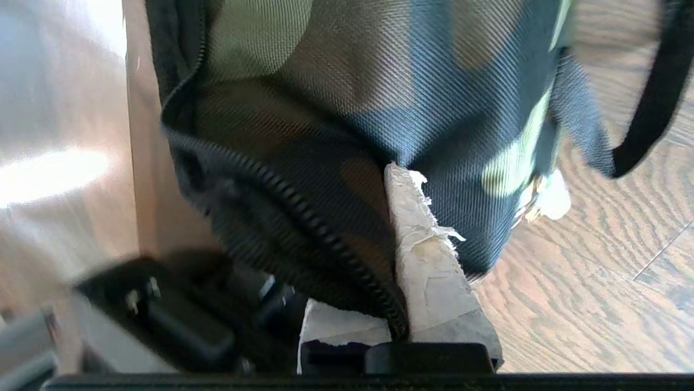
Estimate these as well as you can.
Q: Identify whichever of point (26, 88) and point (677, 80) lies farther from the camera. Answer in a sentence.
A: Out of point (26, 88) and point (677, 80), the one further from the camera is point (26, 88).
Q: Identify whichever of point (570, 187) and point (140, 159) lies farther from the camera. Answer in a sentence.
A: Out of point (570, 187) and point (140, 159), the one further from the camera is point (140, 159).
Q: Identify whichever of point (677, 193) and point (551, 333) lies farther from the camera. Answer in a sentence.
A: Out of point (677, 193) and point (551, 333), the one further from the camera is point (551, 333).
